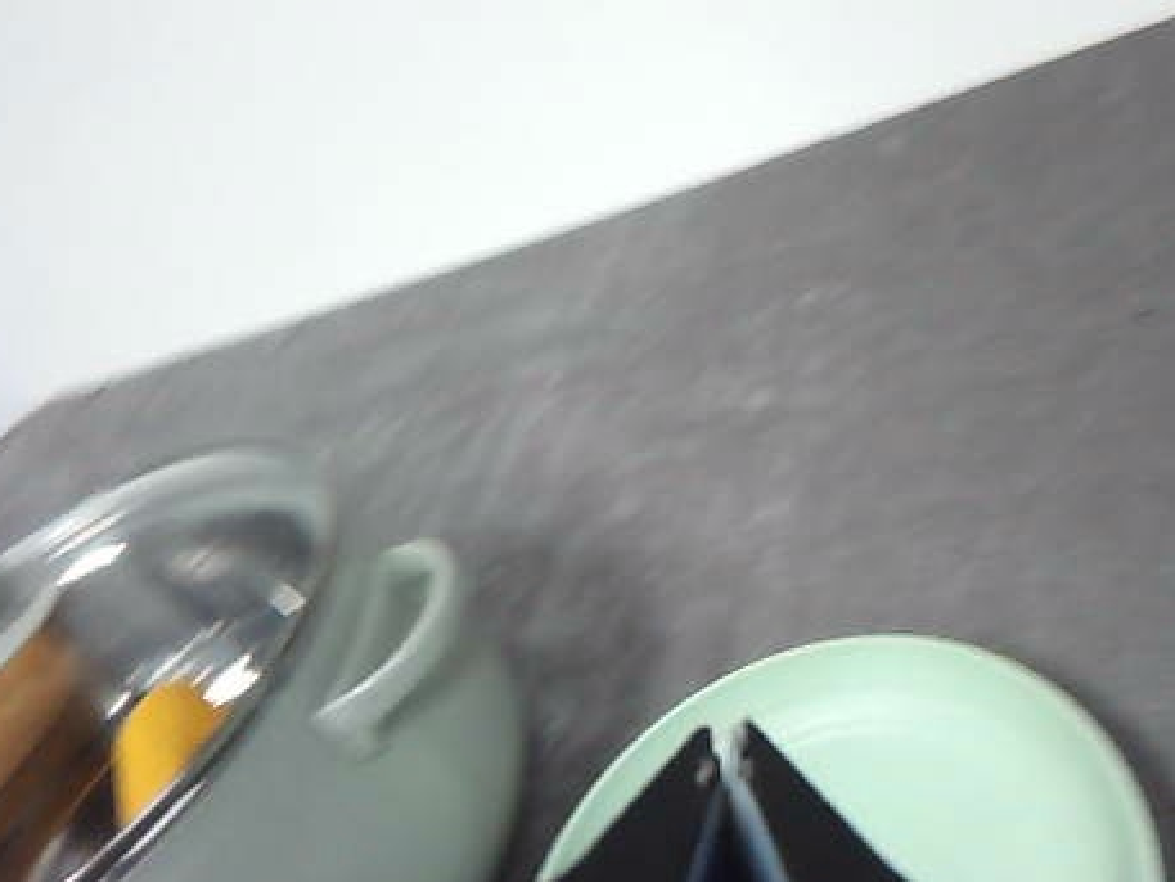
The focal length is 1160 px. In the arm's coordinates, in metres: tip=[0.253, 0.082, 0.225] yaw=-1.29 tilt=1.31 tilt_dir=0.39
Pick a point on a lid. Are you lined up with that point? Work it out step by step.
Lid: pixel (78, 626)
Going straight down, the gripper lands: below the picture
Gap right in the picture ≈ -0.323 m
Gap up in the picture ≈ 0.261 m
Picture right, in the arm's axes = (cos(yaw), sin(yaw)) = (cos(-1.29), sin(-1.29)) = (0.277, -0.961)
Picture up, in the arm's axes = (-sin(yaw), cos(yaw)) = (0.961, 0.277)
Move = gap right · picture right + gap up · picture up = -0.323 · (0.277, -0.961) + 0.261 · (0.961, 0.277) = (0.161, 0.383) m
New position = tip + move = (0.253, 0.082) + (0.161, 0.383) = (0.414, 0.465) m
Distance to move = √(0.161² + 0.383²) = 0.415 m
Lined up (within 0.02 m)? 0.415 ≥ 0.02, so no
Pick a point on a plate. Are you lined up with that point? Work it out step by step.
Plate: pixel (965, 795)
Going straight down, the gripper lands: below the picture
Gap right in the picture ≈ 0.000 m
Gap up in the picture ≈ 0.152 m
Picture right, in the arm's axes = (cos(yaw), sin(yaw)) = (cos(-1.29), sin(-1.29)) = (0.277, -0.961)
Picture up, in the arm's axes = (-sin(yaw), cos(yaw)) = (0.961, 0.277)
Move = gap right · picture right + gap up · picture up = 0.000 · (0.277, -0.961) + 0.152 · (0.961, 0.277) = (0.146, 0.042) m
New position = tip + move = (0.253, 0.082) + (0.146, 0.042) = (0.399, 0.124) m
Distance to move = √(0.146² + 0.042²) = 0.152 m
Lined up (within 0.02 m)? 0.152 ≥ 0.02, so no
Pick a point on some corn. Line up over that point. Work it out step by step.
Corn: pixel (163, 747)
Going straight down, the gripper lands: below the picture
Gap right in the picture ≈ -0.277 m
Gap up in the picture ≈ 0.204 m
Picture right, in the arm's axes = (cos(yaw), sin(yaw)) = (cos(-1.29), sin(-1.29)) = (0.277, -0.961)
Picture up, in the arm's axes = (-sin(yaw), cos(yaw)) = (0.961, 0.277)
Move = gap right · picture right + gap up · picture up = -0.277 · (0.277, -0.961) + 0.204 · (0.961, 0.277) = (0.119, 0.323) m
New position = tip + move = (0.253, 0.082) + (0.119, 0.323) = (0.372, 0.405) m
Distance to move = √(0.119² + 0.323²) = 0.344 m
Already lined up (within 0.02 m)? 0.344 ≥ 0.02, so no
